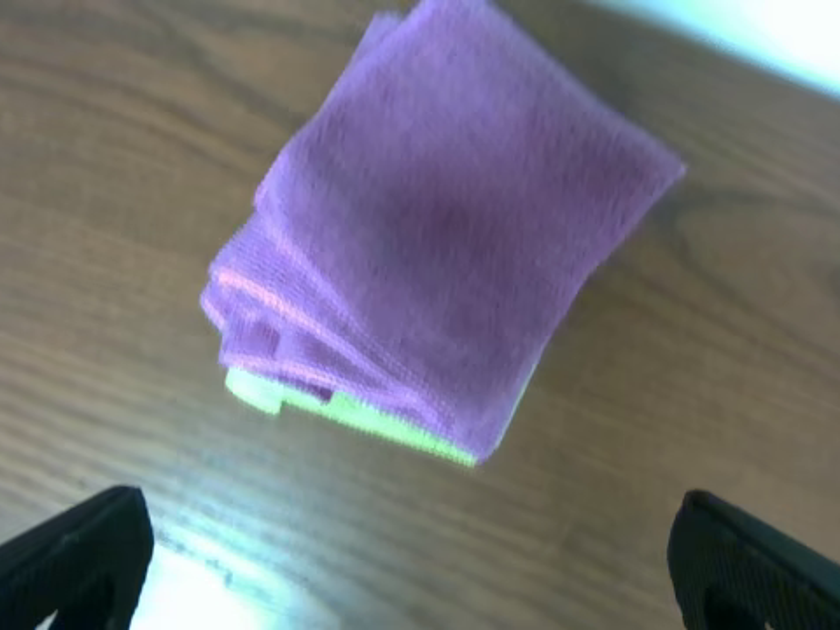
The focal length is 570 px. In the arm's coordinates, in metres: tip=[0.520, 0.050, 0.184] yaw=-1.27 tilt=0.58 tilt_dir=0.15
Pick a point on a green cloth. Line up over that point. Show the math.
Green cloth: pixel (349, 412)
Going straight down, the gripper lands at: (364, 431)
Gap right in the image ≈ -0.007 m
Gap up in the image ≈ 0.009 m
Image right, in the arm's axes = (cos(yaw), sin(yaw)) = (cos(-1.27), sin(-1.27)) = (0.296, -0.955)
Image up, in the arm's axes = (-sin(yaw), cos(yaw)) = (0.955, 0.296)
Move = gap right · image right + gap up · image up = -0.007 · (0.296, -0.955) + 0.009 · (0.955, 0.296) = (0.007, 0.009) m
Goal = tip + move = (0.520, 0.050) + (0.007, 0.009) = (0.527, 0.059) m
Length of the move = √(0.007² + 0.009²) = 0.011 m
Already lined up (within 0.02 m)? 0.011 < 0.02, so yes
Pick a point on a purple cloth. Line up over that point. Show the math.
Purple cloth: pixel (464, 181)
Going straight down, the gripper lands at: (364, 431)
Gap right in the image ≈ 0.036 m
Gap up in the image ≈ 0.103 m
Image right, in the arm's axes = (cos(yaw), sin(yaw)) = (cos(-1.27), sin(-1.27)) = (0.296, -0.955)
Image up, in the arm's axes = (-sin(yaw), cos(yaw)) = (0.955, 0.296)
Move = gap right · image right + gap up · image up = 0.036 · (0.296, -0.955) + 0.103 · (0.955, 0.296) = (0.109, -0.004) m
Goal = tip + move = (0.520, 0.050) + (0.109, -0.004) = (0.629, 0.046) m
Length of the move = √(0.109² + (-0.004)²) = 0.109 m
Already lined up (within 0.02 m)? 0.109 ≥ 0.02, so no
